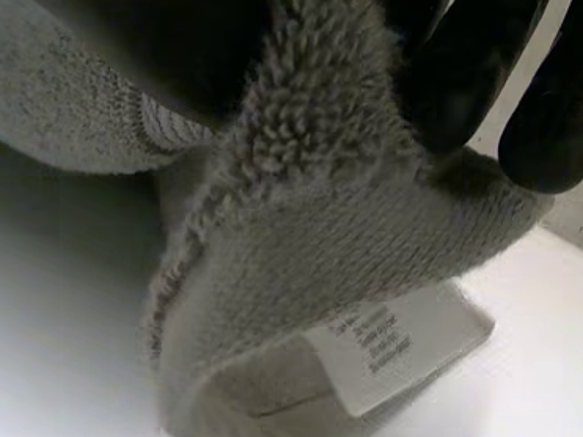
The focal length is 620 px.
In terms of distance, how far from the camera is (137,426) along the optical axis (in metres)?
0.22

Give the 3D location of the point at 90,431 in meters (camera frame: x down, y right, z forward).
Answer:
(0.071, -0.067, 0.217)

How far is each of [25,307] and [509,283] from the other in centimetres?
33.6

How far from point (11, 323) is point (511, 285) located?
341 millimetres

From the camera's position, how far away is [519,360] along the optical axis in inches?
14.01

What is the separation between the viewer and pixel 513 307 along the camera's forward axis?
42.0 cm

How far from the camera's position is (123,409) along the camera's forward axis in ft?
0.75

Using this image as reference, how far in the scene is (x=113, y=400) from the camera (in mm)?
230

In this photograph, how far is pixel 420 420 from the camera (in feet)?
0.92

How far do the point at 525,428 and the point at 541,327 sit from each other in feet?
0.41

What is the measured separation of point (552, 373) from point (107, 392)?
0.25 metres

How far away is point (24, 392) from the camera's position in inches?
8.67

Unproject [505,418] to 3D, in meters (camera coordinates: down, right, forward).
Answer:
(0.100, 0.106, 0.301)

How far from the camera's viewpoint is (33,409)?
216 millimetres

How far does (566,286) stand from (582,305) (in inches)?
1.00

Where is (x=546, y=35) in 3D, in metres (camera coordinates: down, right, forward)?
(-0.168, 0.233, 0.541)

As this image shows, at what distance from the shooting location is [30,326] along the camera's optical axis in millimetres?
242
